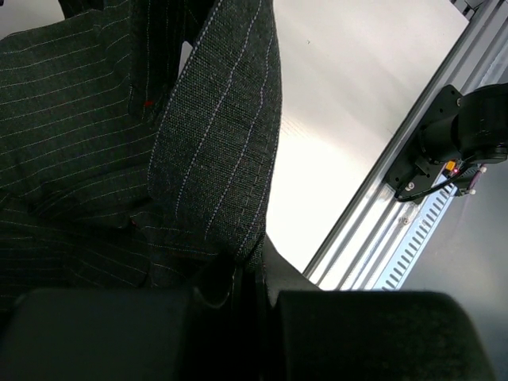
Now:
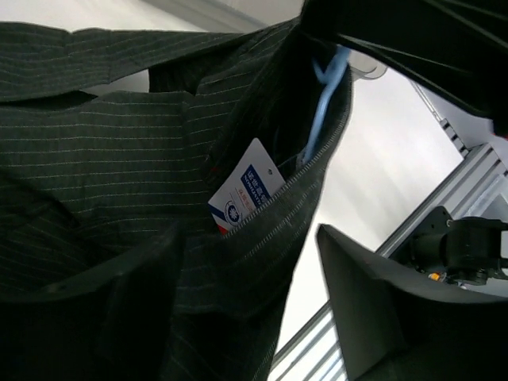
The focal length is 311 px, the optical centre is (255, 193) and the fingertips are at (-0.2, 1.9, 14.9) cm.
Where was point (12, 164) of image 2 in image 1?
out of view
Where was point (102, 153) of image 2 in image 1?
[25, 119]
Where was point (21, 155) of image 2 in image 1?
out of view
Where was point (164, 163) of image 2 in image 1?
[102, 110]
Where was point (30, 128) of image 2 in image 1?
out of view
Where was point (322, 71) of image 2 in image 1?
out of view
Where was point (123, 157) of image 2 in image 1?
[52, 117]
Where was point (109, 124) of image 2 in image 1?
[19, 80]
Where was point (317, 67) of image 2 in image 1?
out of view
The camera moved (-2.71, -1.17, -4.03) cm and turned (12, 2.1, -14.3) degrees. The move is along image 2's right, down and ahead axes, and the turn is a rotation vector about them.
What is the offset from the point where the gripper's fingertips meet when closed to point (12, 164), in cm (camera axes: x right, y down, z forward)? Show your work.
Match in image 1: out of view, so can't triangulate
Estimated depth ≈ 27.9 cm
Right of the camera ≈ -22.2 cm
Down from the camera ≈ -2.6 cm
From the fingertips = (right, down, depth) - fingertips = (-22.2, -2.6, 27.9) - (-0.2, 1.9, 14.9) = (-22.0, -4.5, 13.0) cm
Would closing now pinch that exact spot? no
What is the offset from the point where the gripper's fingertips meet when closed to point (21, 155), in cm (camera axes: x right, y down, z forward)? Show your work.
Match in image 1: out of view, so can't triangulate
Estimated depth ≈ 28.1 cm
Right of the camera ≈ -21.4 cm
Down from the camera ≈ -3.5 cm
From the fingertips = (right, down, depth) - fingertips = (-21.4, -3.5, 28.1) - (-0.2, 1.9, 14.9) = (-21.2, -5.4, 13.2) cm
Would closing now pinch that exact spot? no
